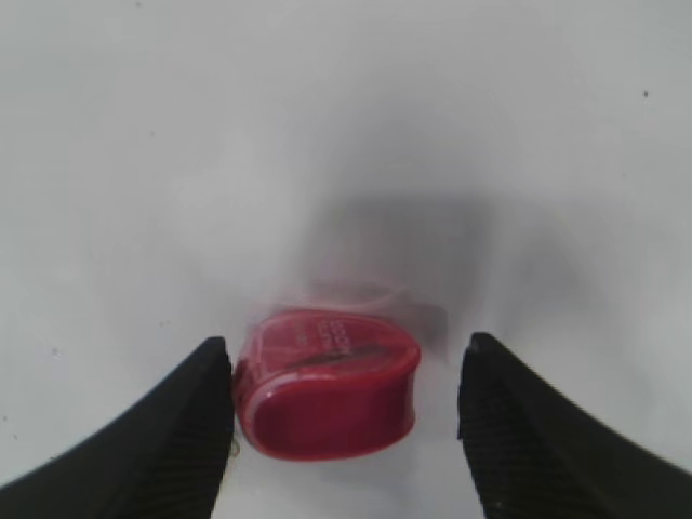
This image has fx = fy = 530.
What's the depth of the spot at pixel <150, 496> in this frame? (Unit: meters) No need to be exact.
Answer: 0.07 m
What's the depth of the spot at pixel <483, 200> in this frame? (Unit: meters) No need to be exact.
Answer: 0.13 m
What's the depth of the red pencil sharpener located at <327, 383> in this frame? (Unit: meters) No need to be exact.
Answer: 0.10 m
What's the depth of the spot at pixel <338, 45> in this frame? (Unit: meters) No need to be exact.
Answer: 0.12 m
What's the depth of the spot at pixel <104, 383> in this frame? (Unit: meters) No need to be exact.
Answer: 0.14 m
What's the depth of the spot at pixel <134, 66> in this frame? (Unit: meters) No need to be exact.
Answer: 0.13 m
